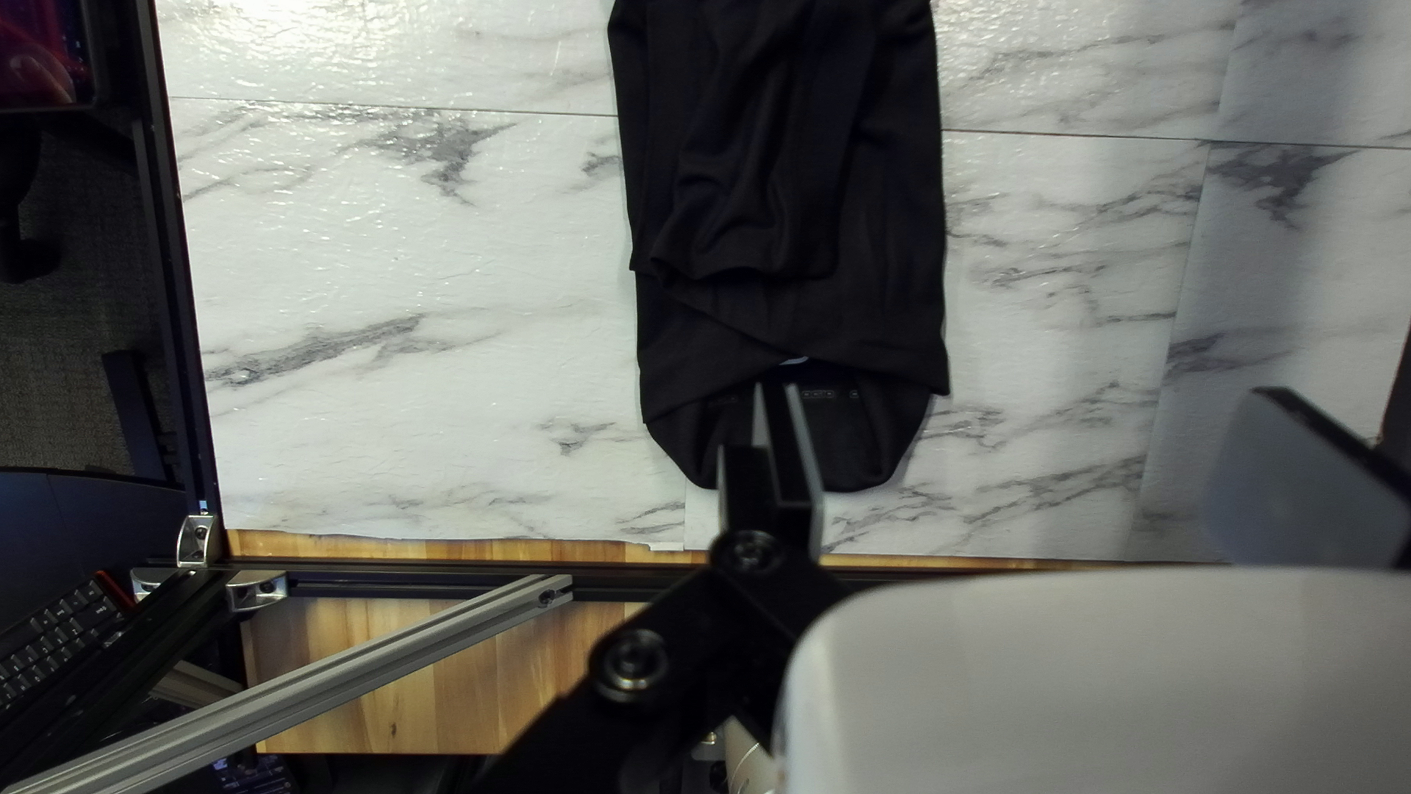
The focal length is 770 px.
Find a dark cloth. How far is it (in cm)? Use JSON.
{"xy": [776, 89], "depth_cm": 41.4}
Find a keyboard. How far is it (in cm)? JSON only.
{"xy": [41, 640], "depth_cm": 71.2}
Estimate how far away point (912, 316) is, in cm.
46.3
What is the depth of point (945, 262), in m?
0.478
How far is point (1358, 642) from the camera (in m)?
0.072
